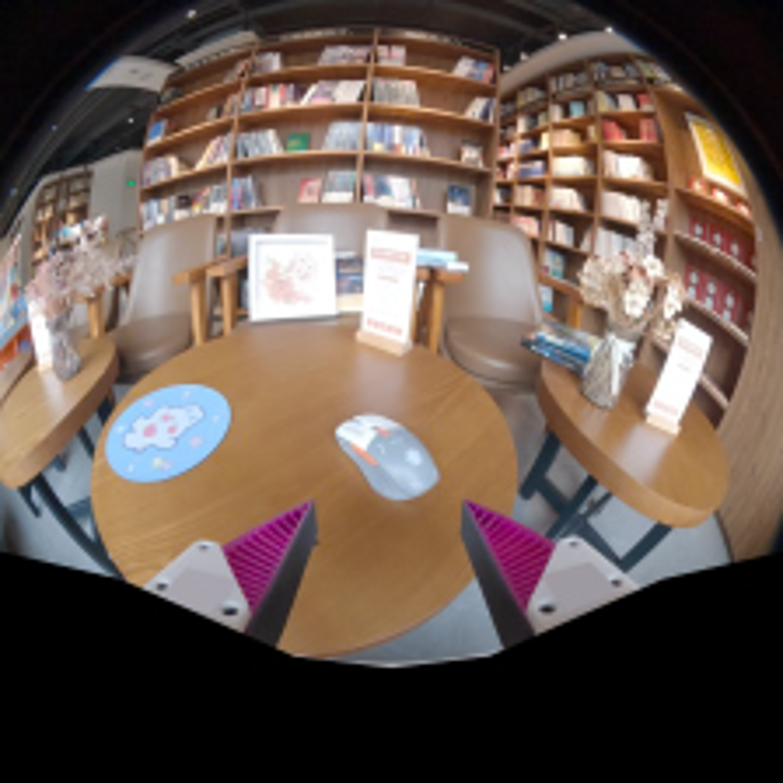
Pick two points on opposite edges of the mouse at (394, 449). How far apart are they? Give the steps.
Physical size ≈ 6.6 cm
Edge pixels: (365, 472), (415, 434)
Size in the image = √((415 − 365)² + (472 − 434)²) = 63 px
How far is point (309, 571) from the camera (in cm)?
21.4
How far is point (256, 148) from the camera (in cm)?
132.5
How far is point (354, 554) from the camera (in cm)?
23.5
